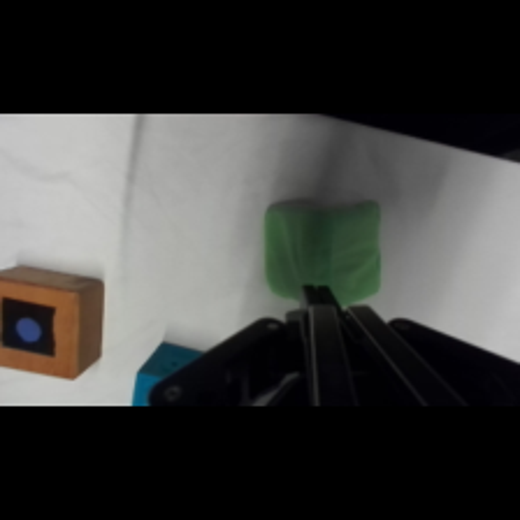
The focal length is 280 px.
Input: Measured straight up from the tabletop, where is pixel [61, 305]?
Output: ~3.5 cm
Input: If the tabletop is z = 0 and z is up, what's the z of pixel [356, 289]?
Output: ~3.3 cm
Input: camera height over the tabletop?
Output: ~25.5 cm
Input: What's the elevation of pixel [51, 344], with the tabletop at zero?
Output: ~3.5 cm
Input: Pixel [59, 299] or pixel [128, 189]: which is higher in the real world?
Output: pixel [59, 299]
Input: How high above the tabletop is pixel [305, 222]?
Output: ~3.7 cm
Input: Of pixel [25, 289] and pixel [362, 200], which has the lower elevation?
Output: pixel [362, 200]
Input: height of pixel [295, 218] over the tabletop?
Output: ~3.2 cm
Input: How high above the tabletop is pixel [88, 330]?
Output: ~2.0 cm
